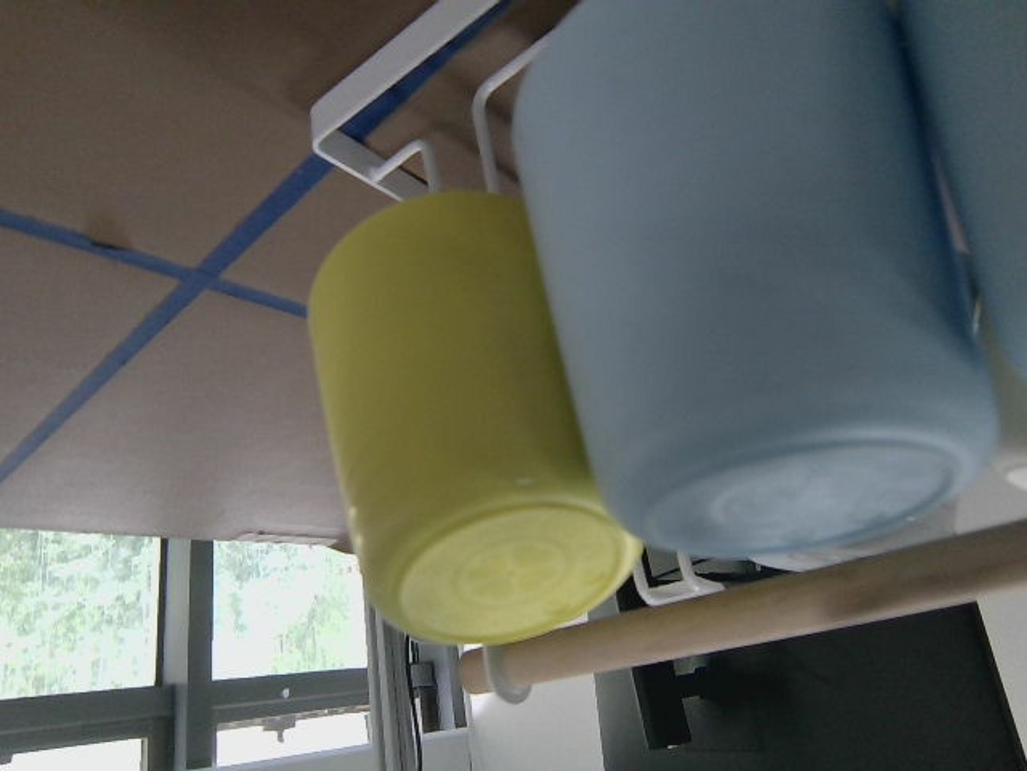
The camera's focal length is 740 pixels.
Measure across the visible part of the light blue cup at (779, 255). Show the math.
Real size ≈ 5.7 cm
Endpoints: (555, 309), (940, 218)
Apparent size = √((940 − 555)² + (309 − 218)²) = 396 px
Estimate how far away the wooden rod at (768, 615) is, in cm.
16.3
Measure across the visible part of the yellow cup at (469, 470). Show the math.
Real size ≈ 9.6 cm
Endpoints: (380, 214), (527, 636)
Apparent size = √((527 − 380)² + (636 − 214)²) = 447 px
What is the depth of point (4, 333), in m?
0.325
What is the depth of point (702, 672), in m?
0.686
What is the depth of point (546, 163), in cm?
12.7
